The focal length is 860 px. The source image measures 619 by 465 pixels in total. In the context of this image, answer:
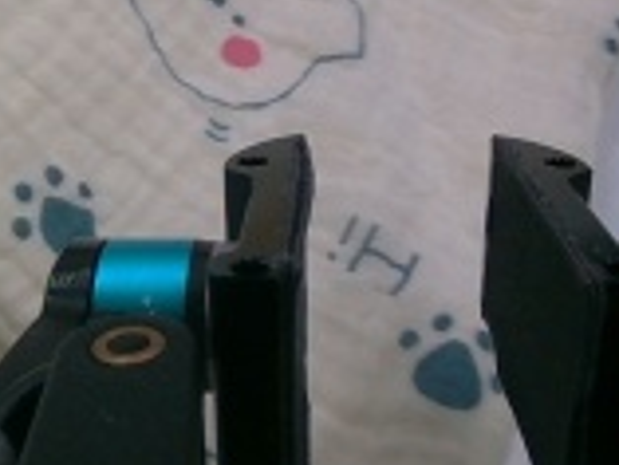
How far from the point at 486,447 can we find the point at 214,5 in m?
0.10

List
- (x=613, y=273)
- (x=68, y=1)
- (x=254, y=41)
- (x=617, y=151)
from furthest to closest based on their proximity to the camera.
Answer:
(x=617, y=151)
(x=254, y=41)
(x=68, y=1)
(x=613, y=273)

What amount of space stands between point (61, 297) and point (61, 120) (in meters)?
0.06

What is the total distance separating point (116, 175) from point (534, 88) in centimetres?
9.7

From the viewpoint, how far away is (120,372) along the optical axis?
0.07m

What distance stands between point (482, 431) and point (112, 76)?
82mm

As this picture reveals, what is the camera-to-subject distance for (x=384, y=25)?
0.599 ft

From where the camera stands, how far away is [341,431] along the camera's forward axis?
4.35 inches

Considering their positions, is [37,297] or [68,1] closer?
[37,297]

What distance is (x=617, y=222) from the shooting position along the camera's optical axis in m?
0.18

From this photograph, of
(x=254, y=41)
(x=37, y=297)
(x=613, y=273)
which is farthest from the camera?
(x=254, y=41)

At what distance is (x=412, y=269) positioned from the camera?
13.8 cm

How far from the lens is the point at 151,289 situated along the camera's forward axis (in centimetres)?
7.9

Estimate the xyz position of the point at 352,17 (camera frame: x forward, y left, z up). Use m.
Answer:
(0.180, -0.009, 0.046)

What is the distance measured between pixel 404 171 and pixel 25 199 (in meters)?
0.07

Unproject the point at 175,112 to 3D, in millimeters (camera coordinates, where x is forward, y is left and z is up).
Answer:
(149, 23, 21)

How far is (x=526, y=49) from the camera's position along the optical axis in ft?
0.63

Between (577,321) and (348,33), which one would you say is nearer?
(577,321)

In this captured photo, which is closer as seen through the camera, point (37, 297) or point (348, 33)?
point (37, 297)

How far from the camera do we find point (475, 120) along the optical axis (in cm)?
17.6

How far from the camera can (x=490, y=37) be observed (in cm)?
19.1

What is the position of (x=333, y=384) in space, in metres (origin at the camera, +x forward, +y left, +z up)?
(0.115, -0.003, -0.020)
